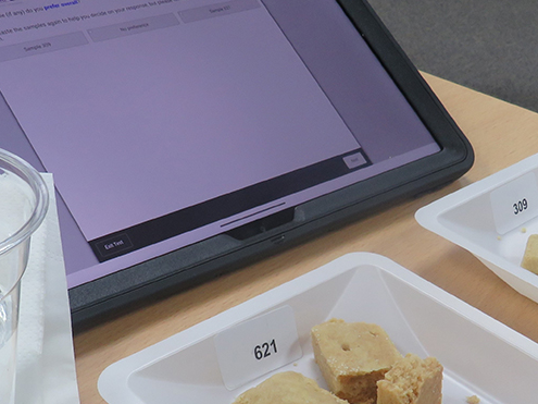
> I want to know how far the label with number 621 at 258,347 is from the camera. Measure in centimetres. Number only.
32.6
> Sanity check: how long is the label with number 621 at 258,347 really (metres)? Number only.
0.028
